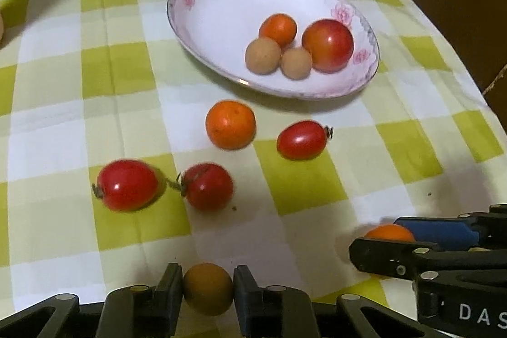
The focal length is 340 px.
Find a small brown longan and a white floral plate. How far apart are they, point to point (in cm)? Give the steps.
Small brown longan: pixel (207, 289), depth ≈ 14.0 cm
White floral plate: pixel (211, 9), depth ≈ 27.4 cm
Difference across the image ≈ 20.6 cm
Depth difference = 27.4 − 14.0 = 13.4 cm
Straight-line distance = √(difference across the image² + depth difference²) = √(20.6² + 13.4²) = 24.6 cm
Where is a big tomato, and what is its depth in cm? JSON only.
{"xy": [328, 45], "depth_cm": 23.5}
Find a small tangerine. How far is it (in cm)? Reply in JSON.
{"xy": [278, 29], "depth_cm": 24.3}
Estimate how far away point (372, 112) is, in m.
0.262
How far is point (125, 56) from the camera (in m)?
0.251
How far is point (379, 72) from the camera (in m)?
0.285
